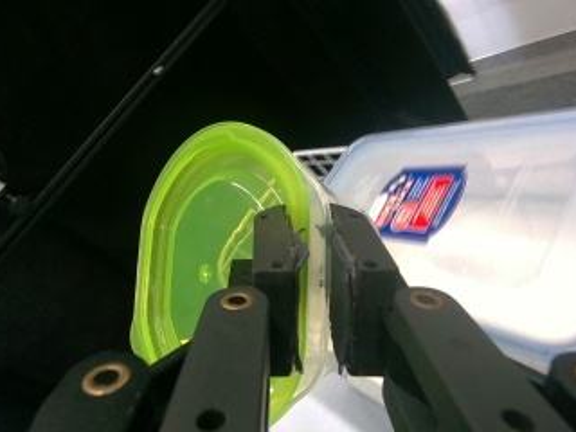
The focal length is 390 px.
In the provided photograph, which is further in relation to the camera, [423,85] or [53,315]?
[423,85]

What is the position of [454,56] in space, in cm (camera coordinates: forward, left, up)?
(173.5, -72.8, 69.9)

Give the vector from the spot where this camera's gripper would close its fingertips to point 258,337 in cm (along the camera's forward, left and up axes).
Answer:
(-4.7, 0.9, -1.4)

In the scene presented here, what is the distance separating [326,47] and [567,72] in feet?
2.874

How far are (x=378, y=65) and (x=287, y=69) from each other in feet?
1.181

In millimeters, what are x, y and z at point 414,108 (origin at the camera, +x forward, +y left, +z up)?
(1592, -509, 431)

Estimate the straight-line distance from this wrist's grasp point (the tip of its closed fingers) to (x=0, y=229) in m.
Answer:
1.188

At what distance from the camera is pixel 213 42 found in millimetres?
1265

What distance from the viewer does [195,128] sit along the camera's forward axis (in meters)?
1.279

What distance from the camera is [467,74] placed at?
5.893 feet

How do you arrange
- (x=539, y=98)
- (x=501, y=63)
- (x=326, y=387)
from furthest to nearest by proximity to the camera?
(x=501, y=63) > (x=539, y=98) > (x=326, y=387)

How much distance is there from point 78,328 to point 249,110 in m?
0.894

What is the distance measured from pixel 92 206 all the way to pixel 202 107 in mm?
466

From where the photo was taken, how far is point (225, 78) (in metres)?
1.307

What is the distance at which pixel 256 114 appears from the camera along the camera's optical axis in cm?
139.5

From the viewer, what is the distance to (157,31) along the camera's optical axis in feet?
3.898

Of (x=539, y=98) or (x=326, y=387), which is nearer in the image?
(x=326, y=387)

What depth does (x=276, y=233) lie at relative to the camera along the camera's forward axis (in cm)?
10.3

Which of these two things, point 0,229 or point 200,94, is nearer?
point 0,229

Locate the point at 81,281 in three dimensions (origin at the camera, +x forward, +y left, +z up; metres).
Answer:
(1.150, 0.620, -0.198)

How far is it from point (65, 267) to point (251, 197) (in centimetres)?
115.2

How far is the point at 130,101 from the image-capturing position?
45.16 inches

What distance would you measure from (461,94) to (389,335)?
76.72 inches

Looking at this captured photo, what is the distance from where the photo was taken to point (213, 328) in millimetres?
68

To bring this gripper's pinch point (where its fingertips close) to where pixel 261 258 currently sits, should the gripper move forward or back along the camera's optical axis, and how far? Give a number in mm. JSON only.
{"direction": "back", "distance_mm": 25}

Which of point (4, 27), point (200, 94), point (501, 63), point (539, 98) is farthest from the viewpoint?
point (501, 63)

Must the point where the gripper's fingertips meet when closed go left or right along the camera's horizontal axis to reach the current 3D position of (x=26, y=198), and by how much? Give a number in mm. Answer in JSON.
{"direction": "left", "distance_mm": 696}
